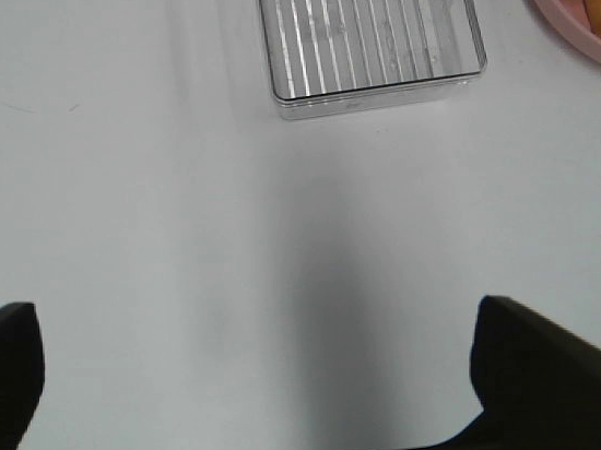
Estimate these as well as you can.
Question: Please report the left/right offset of the empty tray at pixel column 369, row 34 from the gripper. (Unit: cm)
Answer: right 8.7 cm

Question: In the end effector's frame, what displacement reaches the pink plate at pixel column 565, row 2 (cm)?
Answer: right 22.4 cm, up 6.3 cm, forward 30.7 cm

Question: I want to know how far the empty tray at pixel column 369, row 34 is from the camera. (Unit: cm)
Answer: 39.6 cm

Question: From the camera's perspective on the wrist, up or down to point at the empty tray at pixel column 369, row 34?
Answer: up

